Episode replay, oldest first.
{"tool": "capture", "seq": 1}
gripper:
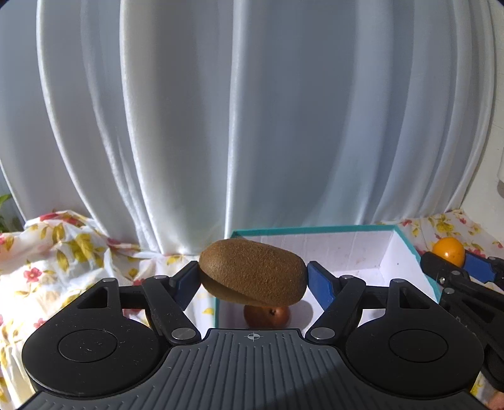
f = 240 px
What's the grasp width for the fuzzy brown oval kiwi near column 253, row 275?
39mm

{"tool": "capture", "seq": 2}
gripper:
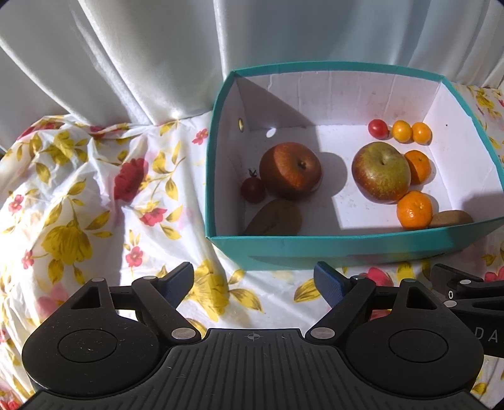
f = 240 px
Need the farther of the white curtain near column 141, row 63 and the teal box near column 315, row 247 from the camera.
the white curtain

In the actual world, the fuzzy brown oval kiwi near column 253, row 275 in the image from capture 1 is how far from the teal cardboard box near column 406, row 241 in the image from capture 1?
320mm

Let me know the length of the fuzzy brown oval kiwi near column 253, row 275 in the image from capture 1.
65mm

